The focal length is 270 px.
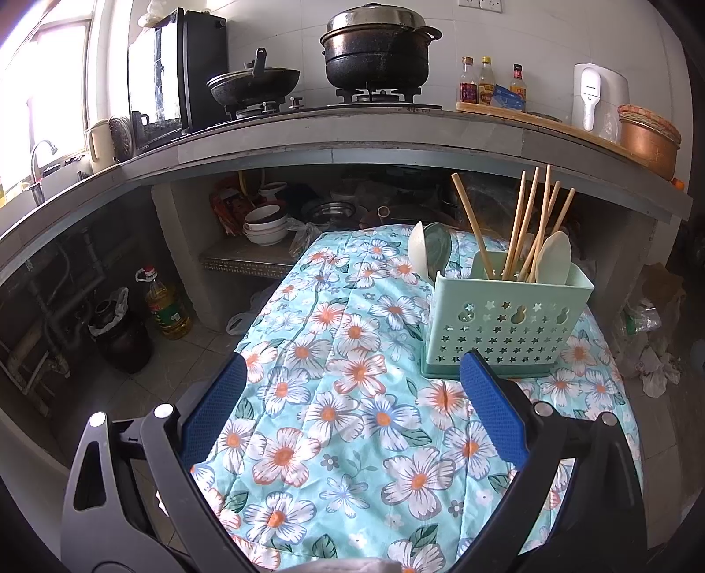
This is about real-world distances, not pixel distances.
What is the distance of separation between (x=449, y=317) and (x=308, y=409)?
178 mm

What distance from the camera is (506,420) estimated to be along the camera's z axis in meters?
0.07

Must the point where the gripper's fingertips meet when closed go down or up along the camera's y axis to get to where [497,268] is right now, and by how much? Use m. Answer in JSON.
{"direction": "up", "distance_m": 0.049}

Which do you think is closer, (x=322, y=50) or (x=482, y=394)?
(x=482, y=394)

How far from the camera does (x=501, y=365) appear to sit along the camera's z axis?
283 mm

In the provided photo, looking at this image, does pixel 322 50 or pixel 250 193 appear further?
pixel 250 193

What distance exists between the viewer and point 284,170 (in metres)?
1.14

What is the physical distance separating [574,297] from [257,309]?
1125 mm

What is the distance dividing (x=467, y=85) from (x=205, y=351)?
1.43 m

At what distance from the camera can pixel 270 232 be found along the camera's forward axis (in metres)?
0.83

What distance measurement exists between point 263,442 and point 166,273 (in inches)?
43.35

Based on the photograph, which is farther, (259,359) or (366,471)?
(259,359)

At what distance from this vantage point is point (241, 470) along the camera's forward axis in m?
0.21

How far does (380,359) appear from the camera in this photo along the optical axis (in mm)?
328

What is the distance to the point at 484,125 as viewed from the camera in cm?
38.0

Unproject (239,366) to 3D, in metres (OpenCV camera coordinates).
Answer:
(-0.047, 0.035, 0.100)

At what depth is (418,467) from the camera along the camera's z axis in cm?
21.1

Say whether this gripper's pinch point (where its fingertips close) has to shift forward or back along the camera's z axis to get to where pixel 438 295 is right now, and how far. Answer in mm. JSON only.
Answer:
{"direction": "forward", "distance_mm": 118}

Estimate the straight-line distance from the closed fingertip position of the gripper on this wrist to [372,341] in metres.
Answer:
0.22

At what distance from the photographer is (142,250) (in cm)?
112.2

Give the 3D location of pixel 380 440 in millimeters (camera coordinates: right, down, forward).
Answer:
(27, 163, 241)

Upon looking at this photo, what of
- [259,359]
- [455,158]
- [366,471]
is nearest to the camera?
[366,471]

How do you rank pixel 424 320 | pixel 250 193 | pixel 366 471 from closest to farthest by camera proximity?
pixel 366 471 < pixel 424 320 < pixel 250 193

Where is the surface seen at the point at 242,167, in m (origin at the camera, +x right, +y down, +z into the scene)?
(-0.273, -0.276, 0.580)

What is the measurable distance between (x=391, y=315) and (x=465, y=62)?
0.92 m

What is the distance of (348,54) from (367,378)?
0.66 meters

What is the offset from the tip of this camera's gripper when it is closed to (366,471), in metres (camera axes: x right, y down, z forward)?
(0.012, 0.148, 0.081)
